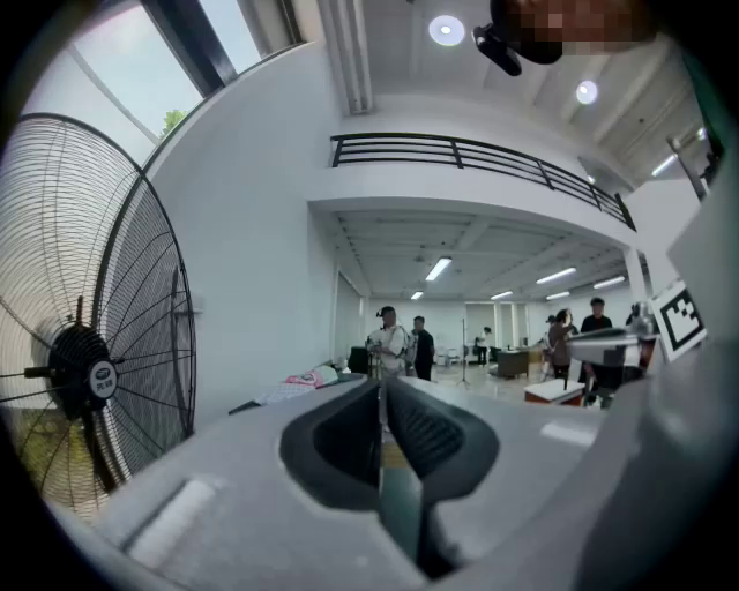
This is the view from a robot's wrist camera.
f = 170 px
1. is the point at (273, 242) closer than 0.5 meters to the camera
no
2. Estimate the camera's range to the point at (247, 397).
about 0.81 meters
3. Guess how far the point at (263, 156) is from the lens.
about 0.86 meters
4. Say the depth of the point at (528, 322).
about 4.78 meters
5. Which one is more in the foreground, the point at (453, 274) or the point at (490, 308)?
the point at (453, 274)
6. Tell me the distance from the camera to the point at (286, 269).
about 1.31 meters
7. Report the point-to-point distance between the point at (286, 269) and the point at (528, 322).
about 6.95 meters
